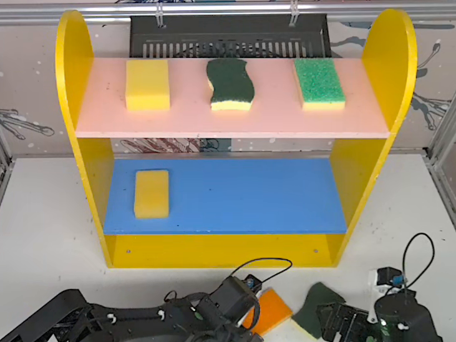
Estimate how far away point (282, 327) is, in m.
0.919
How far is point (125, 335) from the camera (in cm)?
51.8
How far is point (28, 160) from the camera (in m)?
1.256
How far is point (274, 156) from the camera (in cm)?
127.3
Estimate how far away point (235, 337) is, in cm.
81.3
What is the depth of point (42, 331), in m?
0.488
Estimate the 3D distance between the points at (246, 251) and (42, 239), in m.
0.477
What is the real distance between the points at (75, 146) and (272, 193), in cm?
43.1
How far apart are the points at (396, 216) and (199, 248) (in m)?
0.490
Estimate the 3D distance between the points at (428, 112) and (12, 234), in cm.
109.0
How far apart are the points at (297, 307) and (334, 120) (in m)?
0.415
